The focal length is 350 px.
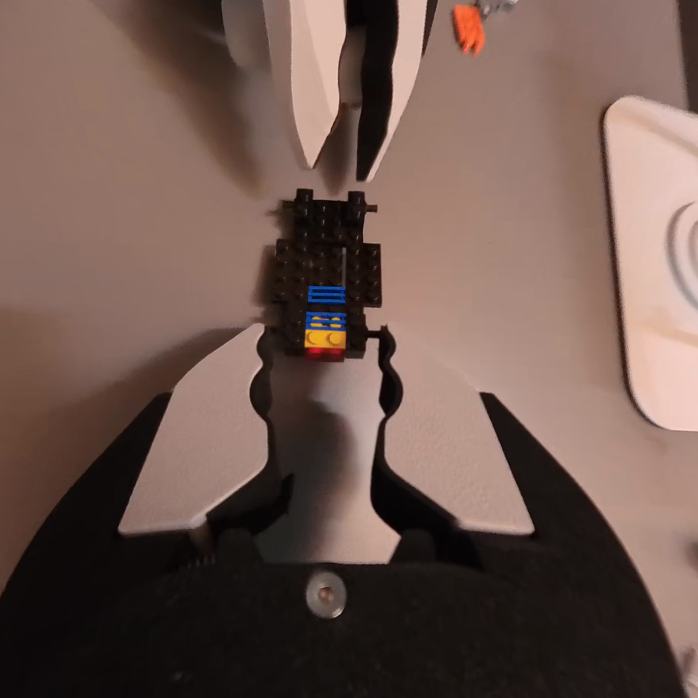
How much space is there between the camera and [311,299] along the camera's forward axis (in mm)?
148

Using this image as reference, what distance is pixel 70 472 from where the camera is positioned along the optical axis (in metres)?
0.128

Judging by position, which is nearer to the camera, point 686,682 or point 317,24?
point 317,24

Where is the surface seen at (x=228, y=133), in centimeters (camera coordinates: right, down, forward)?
(-6.1, -10.8, 17.0)

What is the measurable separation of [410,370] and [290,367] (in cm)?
7.4

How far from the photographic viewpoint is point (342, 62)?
16.4 cm

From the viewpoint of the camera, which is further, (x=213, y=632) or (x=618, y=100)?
(x=618, y=100)

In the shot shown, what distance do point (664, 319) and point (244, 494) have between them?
277 millimetres

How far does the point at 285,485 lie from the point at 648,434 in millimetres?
215

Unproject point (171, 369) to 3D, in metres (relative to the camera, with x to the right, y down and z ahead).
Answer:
(-0.078, 0.009, 0.145)

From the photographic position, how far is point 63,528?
58mm

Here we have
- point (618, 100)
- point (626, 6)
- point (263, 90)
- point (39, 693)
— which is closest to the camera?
point (39, 693)

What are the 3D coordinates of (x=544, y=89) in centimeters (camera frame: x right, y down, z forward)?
(12.8, -17.2, 24.1)

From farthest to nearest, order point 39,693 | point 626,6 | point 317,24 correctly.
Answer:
point 626,6 > point 317,24 > point 39,693

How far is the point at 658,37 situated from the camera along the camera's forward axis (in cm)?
28.6

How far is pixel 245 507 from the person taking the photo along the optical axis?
6.7 centimetres

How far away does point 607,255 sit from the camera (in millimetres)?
233

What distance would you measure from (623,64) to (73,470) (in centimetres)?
42.2

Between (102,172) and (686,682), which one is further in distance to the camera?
(686,682)

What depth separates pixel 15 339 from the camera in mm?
129

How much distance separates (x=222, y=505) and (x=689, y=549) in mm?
278

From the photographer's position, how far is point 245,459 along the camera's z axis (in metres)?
0.073

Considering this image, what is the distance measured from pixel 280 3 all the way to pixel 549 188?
0.189 m
